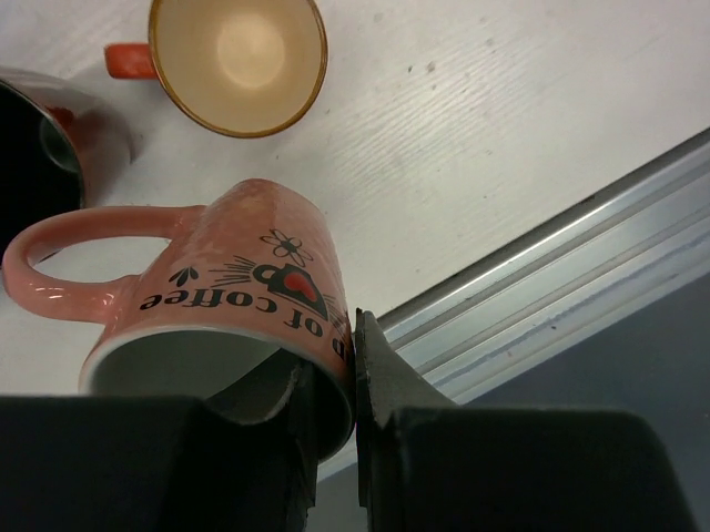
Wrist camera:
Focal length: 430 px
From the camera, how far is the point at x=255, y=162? About 22.8 centimeters from the camera.
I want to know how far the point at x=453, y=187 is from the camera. The camera is 24.7 centimeters from the point at x=453, y=187.
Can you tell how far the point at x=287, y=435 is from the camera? Around 7.3 centimeters.
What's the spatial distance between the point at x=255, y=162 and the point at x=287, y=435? About 18.2 centimeters apart.
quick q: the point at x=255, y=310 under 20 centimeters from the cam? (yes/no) Yes.
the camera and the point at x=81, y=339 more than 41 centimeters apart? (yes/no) No.
